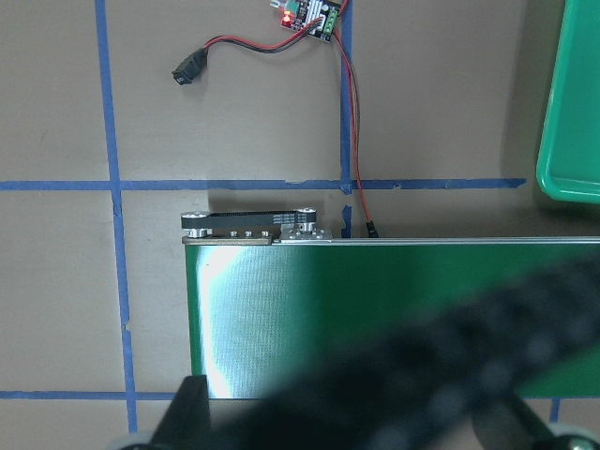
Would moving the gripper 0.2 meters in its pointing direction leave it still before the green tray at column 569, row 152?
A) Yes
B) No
A
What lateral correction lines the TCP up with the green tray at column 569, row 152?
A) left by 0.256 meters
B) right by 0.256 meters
B
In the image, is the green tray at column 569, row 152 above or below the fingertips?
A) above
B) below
A
